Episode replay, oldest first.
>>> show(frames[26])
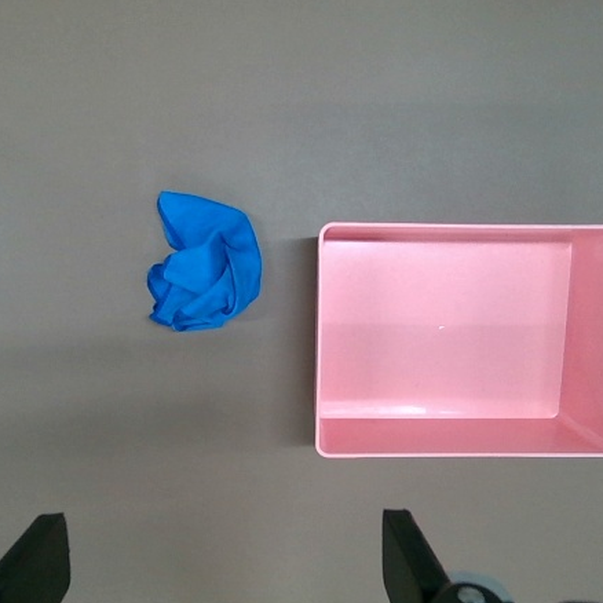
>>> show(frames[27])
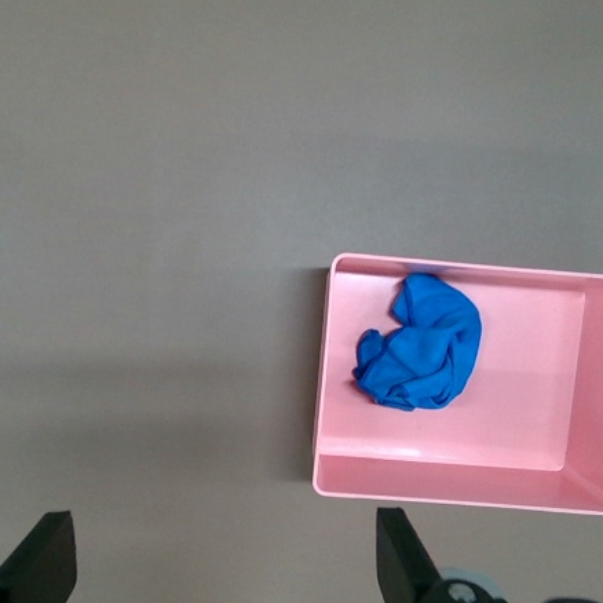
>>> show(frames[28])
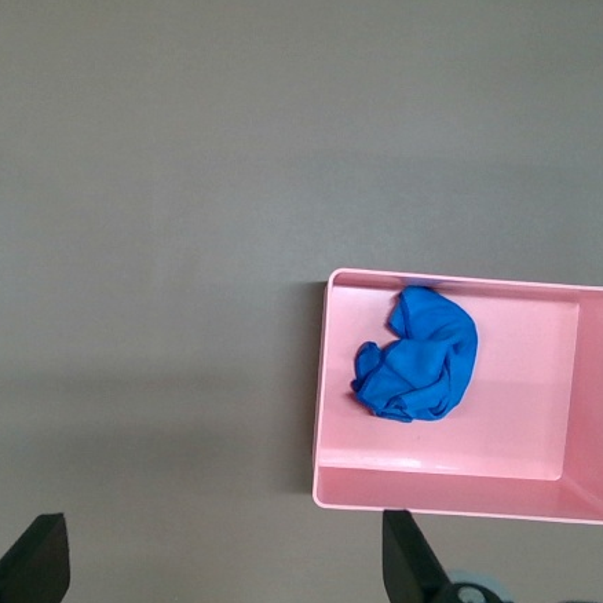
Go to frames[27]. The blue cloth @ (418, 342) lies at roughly 58.5 cm from the camera.
